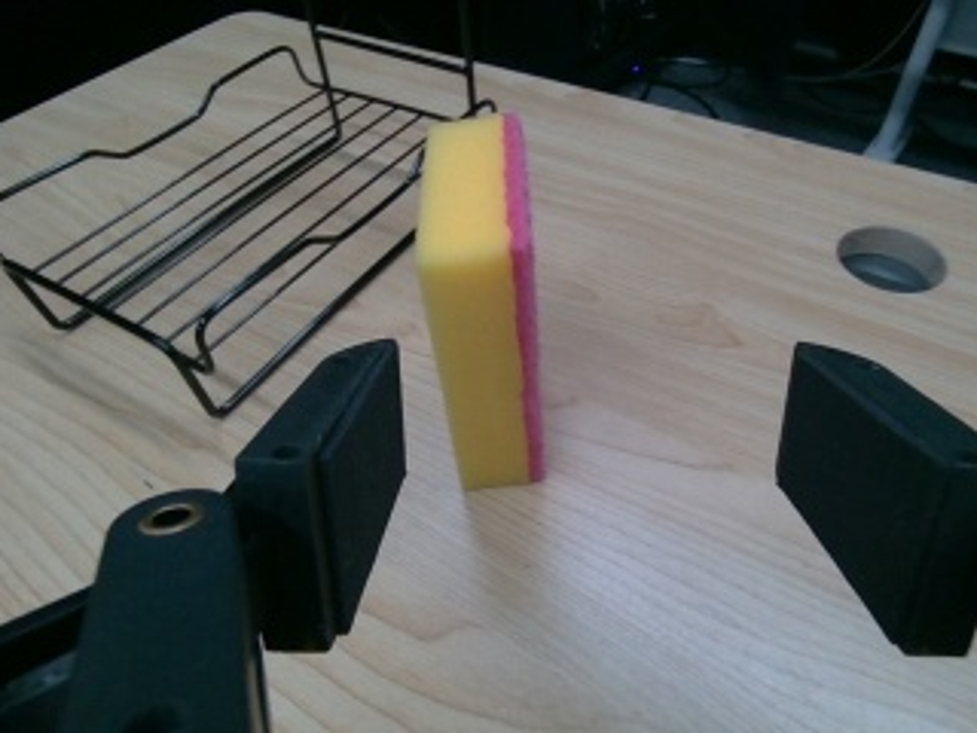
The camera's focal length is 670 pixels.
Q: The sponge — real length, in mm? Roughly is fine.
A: I'd guess 122mm.
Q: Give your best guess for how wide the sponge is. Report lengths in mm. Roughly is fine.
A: Roughly 29mm.
